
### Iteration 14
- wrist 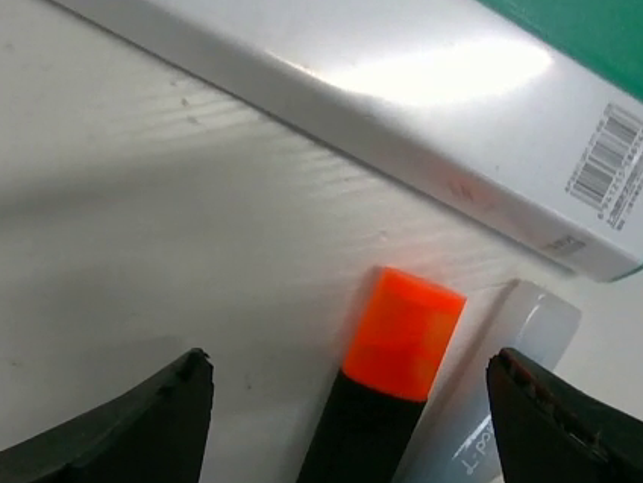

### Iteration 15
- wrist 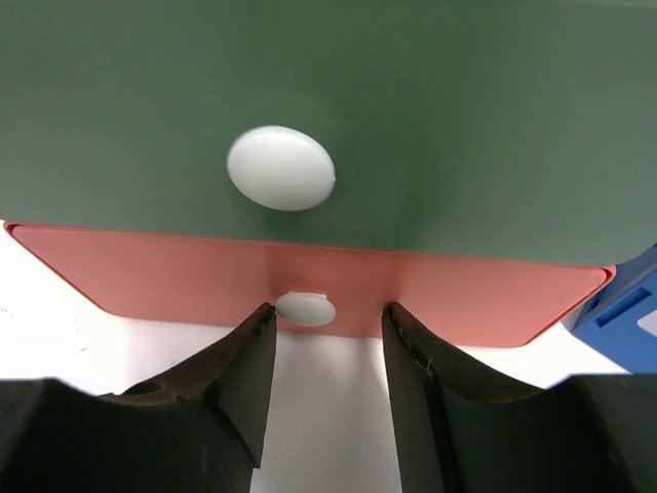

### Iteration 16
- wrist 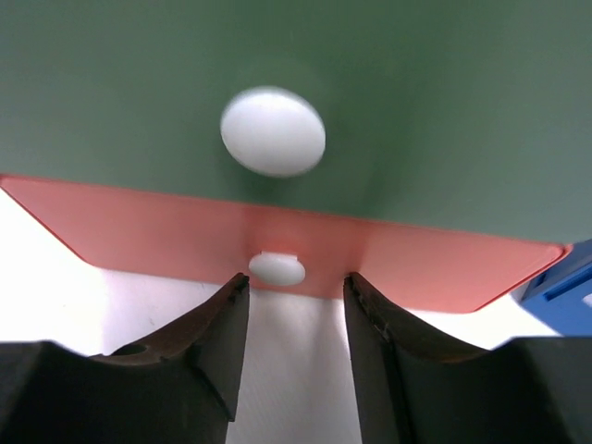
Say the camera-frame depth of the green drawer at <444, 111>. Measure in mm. 66 mm.
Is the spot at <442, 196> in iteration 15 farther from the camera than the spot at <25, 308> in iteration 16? Nope.
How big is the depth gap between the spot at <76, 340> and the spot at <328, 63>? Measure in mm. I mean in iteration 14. 25 mm.
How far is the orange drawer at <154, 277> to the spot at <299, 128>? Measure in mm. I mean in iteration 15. 89 mm.
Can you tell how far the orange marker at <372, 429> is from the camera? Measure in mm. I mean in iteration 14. 165 mm.
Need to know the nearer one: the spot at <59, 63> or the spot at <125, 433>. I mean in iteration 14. The spot at <125, 433>.
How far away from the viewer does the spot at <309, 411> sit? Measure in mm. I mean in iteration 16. 148 mm.
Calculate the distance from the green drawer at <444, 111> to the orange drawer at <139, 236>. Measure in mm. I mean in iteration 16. 109 mm.
